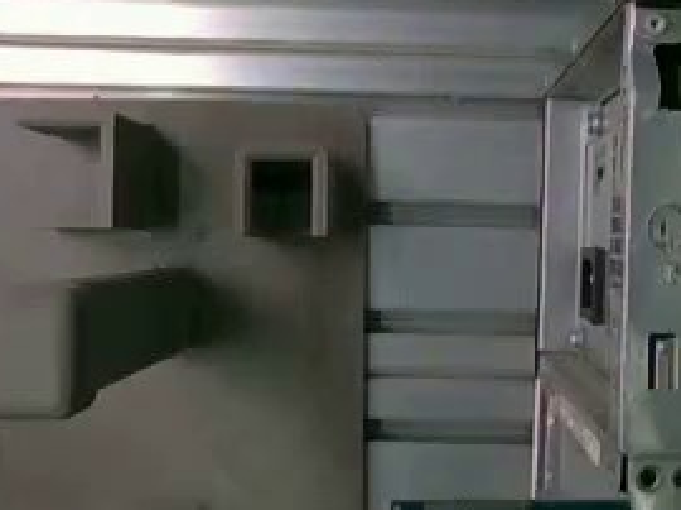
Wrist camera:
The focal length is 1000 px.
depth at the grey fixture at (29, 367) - 23 centimeters
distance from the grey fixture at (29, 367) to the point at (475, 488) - 19 centimeters
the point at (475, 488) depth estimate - 37 centimeters
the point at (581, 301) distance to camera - 34 centimeters
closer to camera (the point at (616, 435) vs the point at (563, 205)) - the point at (616, 435)
